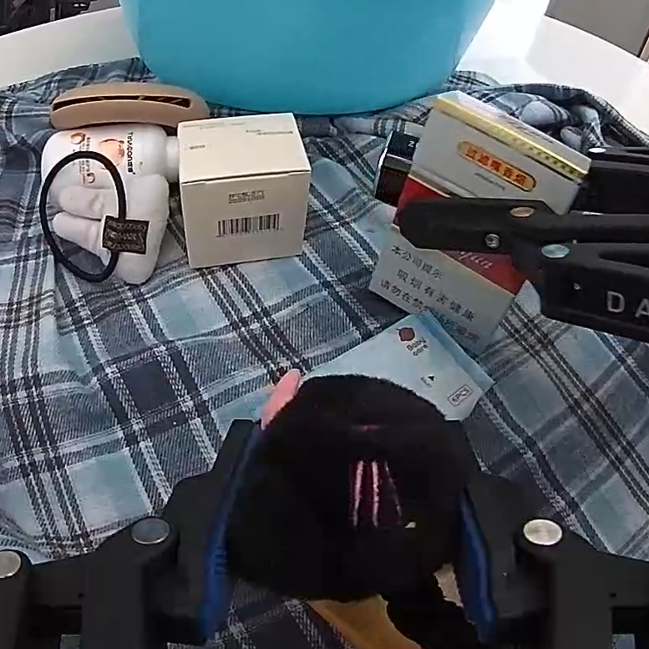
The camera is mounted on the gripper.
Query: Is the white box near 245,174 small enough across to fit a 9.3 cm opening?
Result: yes
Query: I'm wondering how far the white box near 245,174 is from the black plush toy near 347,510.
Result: 13.6 cm
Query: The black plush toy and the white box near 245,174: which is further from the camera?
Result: The white box is more distant.
